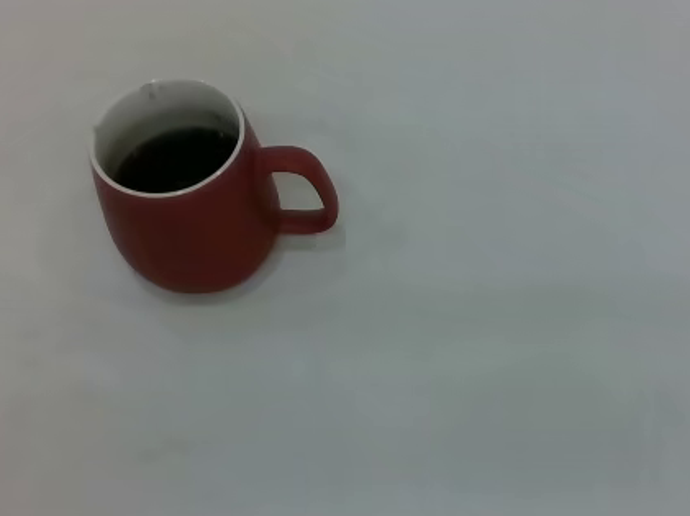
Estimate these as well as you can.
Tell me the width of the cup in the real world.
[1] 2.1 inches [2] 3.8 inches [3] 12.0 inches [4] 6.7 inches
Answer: 2
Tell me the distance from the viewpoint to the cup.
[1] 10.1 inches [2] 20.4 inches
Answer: 2
